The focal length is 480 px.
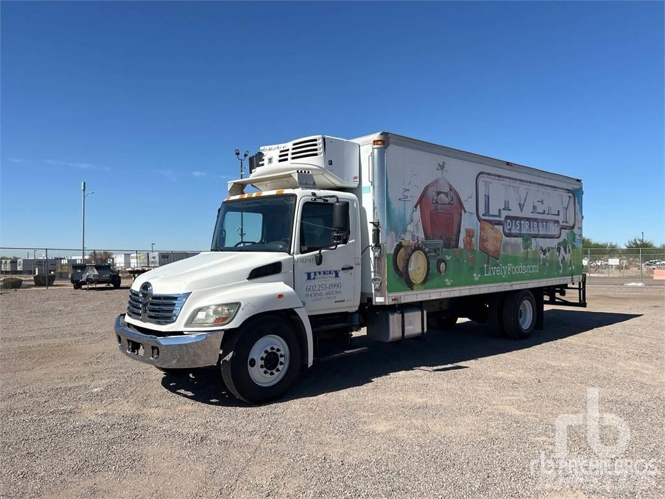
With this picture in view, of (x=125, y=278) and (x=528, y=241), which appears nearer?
(x=528, y=241)

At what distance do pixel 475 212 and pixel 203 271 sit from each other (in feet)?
17.0

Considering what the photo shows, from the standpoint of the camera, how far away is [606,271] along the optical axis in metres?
37.6

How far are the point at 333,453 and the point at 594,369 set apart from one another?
4994 mm

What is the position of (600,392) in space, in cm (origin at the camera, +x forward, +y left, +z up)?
(609, -340, -182)

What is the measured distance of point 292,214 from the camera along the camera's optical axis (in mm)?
6336

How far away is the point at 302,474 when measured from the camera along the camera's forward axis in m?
3.92

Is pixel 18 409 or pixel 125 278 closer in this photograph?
pixel 18 409

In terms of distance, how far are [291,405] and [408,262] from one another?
9.48 feet

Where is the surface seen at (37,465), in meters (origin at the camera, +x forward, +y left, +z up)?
(4.10, 2.52, -1.84)

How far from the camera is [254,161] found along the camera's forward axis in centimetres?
788

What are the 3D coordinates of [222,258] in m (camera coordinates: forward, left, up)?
(6.37, 1.46, -0.12)

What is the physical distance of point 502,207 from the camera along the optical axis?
9.43 m

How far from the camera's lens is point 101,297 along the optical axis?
63.1 ft

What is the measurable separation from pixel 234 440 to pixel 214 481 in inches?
31.5

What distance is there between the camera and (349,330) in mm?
7062

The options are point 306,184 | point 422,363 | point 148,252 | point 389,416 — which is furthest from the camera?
point 148,252

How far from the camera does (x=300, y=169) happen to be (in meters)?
6.91

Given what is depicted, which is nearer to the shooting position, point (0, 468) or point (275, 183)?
point (0, 468)

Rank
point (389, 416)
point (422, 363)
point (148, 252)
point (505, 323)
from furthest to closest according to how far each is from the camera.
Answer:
point (148, 252), point (505, 323), point (422, 363), point (389, 416)

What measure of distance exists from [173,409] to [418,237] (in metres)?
4.31

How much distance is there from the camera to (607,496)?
3498 millimetres

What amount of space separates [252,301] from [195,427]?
4.82 feet
